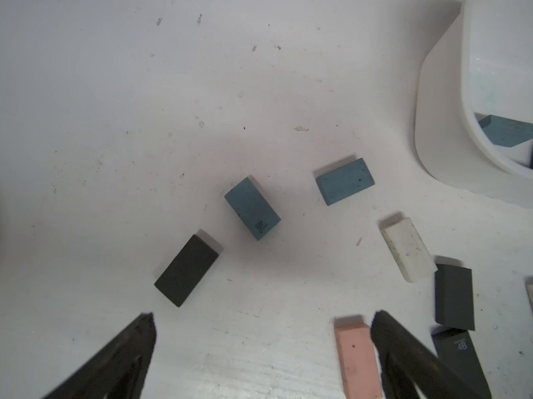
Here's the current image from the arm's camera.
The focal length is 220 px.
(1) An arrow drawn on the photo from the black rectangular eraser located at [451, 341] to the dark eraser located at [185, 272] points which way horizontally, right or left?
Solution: left
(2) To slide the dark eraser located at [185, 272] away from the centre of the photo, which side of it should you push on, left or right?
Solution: right
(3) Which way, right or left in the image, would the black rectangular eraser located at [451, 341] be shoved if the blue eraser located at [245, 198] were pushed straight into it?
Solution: right
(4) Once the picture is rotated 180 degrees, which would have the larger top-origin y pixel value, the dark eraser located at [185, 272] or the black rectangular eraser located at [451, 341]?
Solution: the dark eraser
